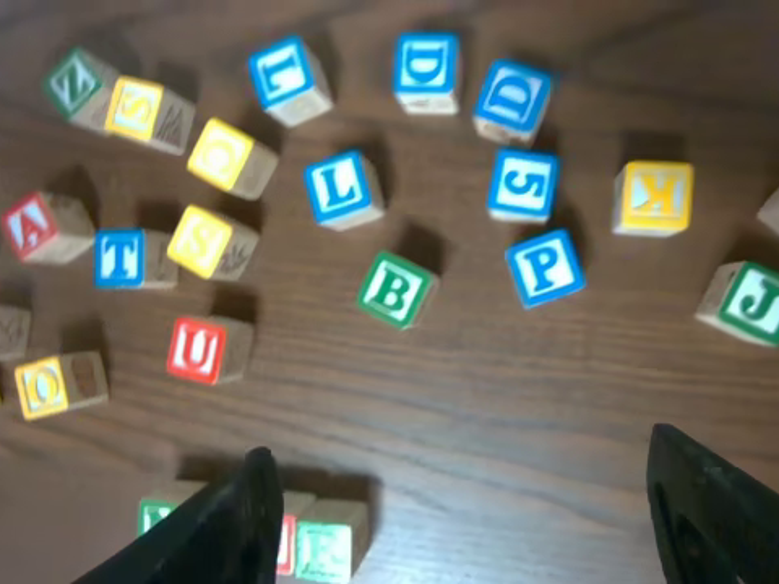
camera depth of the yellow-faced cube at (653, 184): 9.6 inches
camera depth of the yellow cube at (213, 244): 11.0 inches
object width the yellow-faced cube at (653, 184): 1.3 inches
